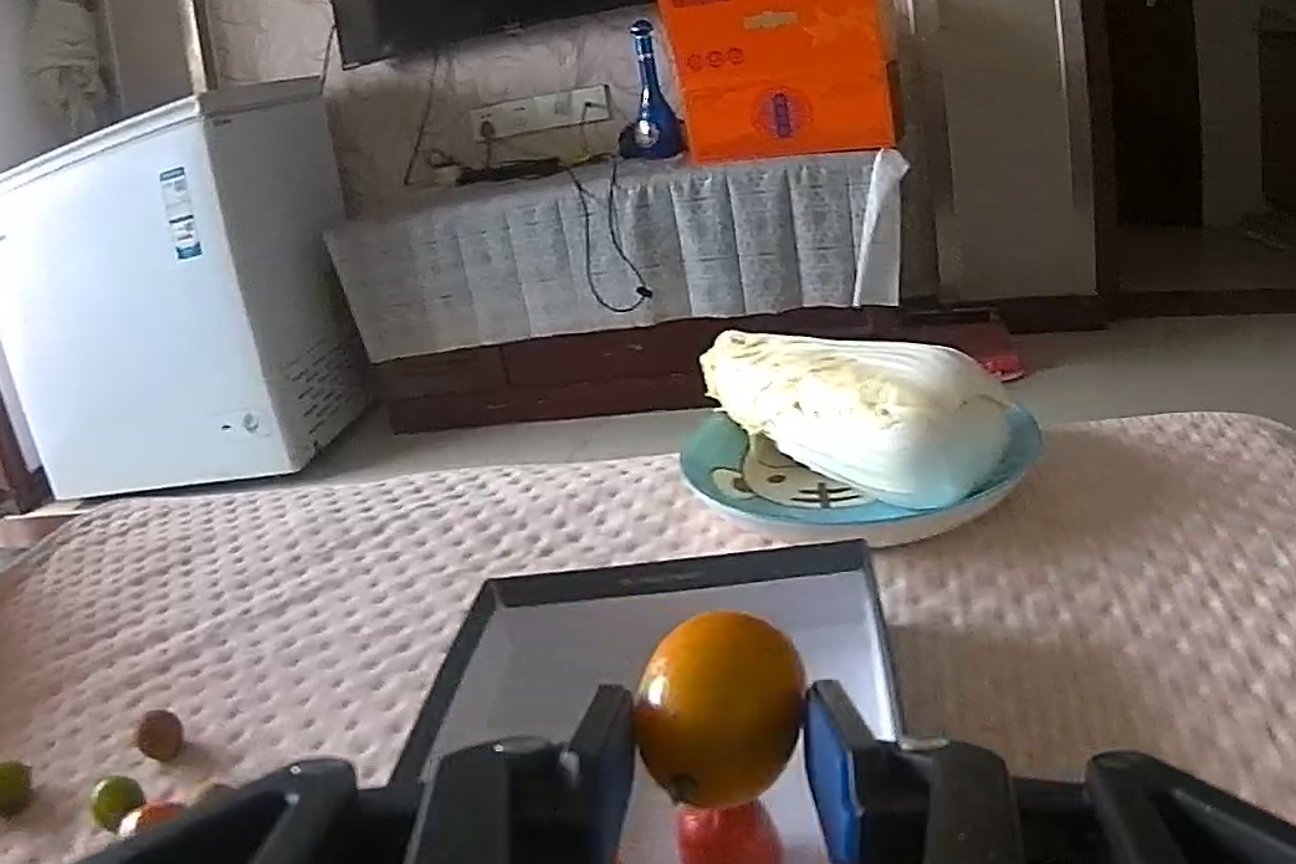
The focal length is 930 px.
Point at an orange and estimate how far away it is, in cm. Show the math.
Position in the image: (722, 683)
Edges: (694, 805), (742, 613)
Span in the image = √((742 − 694)² + (805 − 613)²) = 198 px
Real span ≈ 2.9 cm
Depth = focal length × real span ÷ span in the image = 930 × 2.9 ÷ 198 = 13.6 cm
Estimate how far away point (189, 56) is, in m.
2.03
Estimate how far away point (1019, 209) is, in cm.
199.9
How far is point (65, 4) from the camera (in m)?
1.87
